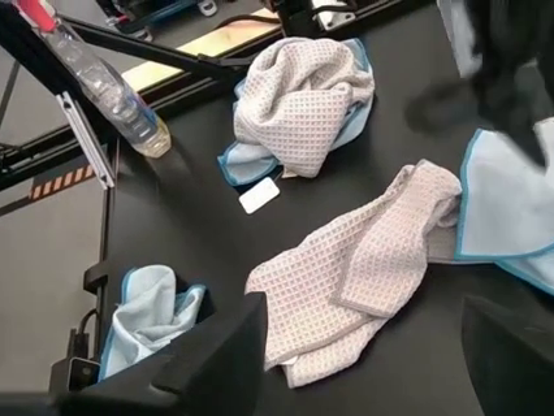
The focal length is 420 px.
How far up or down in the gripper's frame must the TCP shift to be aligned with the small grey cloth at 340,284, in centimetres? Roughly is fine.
14 down
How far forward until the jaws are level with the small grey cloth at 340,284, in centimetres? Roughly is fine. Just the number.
29
